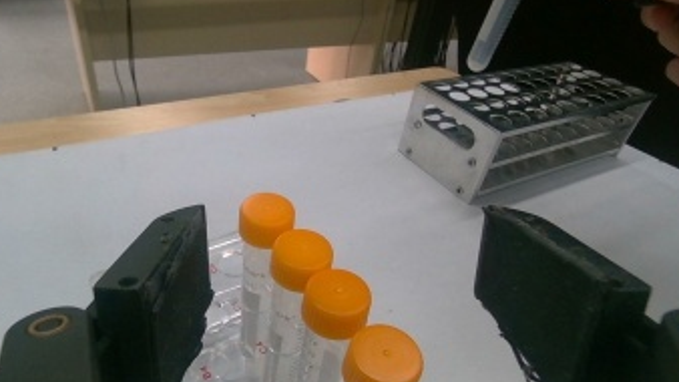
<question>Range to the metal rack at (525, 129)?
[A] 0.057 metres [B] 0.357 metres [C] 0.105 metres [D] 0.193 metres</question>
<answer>B</answer>
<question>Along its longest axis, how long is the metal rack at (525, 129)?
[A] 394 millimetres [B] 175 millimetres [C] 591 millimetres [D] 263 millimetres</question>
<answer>D</answer>
